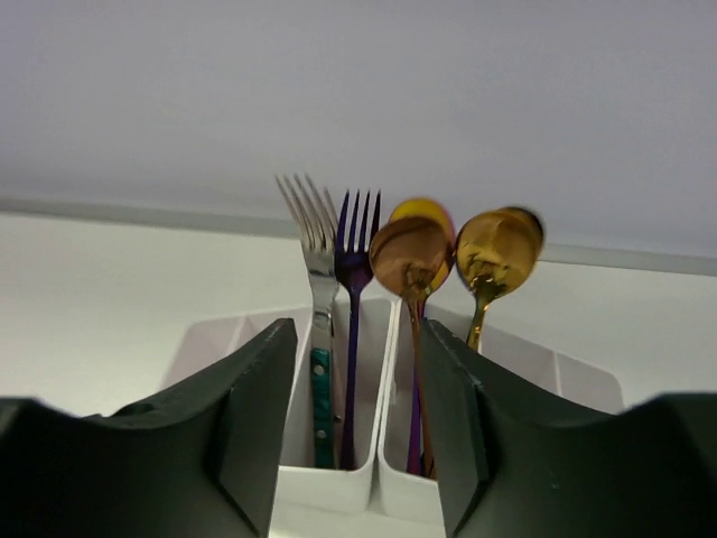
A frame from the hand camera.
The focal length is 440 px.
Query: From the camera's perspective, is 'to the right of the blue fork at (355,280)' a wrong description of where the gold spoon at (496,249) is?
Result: no
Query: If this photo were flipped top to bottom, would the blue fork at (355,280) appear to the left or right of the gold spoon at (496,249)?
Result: left
